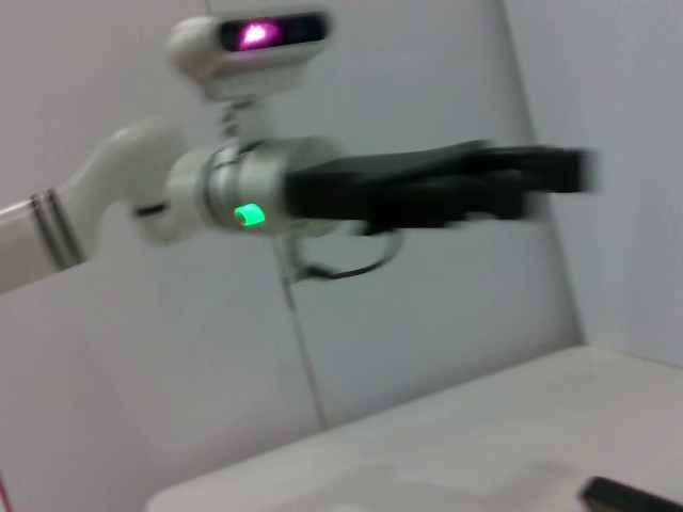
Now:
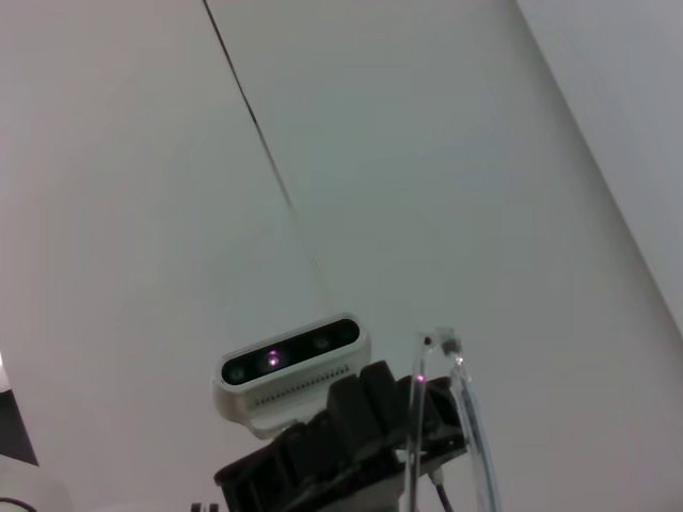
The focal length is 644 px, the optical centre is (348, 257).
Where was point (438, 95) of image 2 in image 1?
out of view
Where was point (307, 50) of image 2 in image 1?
out of view
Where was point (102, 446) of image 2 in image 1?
out of view
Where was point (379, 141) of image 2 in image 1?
out of view
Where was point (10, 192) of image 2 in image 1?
out of view
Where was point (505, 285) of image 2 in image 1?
[395, 134]
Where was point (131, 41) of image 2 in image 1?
out of view
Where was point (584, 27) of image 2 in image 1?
out of view
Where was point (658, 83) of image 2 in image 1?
out of view
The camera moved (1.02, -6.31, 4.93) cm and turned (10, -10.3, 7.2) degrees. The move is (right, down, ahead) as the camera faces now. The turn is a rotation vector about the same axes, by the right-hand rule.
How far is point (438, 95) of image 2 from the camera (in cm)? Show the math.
In image 1: out of view, so can't triangulate
Estimated depth ≈ 79.4 cm
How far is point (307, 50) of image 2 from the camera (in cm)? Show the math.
In image 1: out of view, so can't triangulate
Estimated depth ≈ 79.6 cm
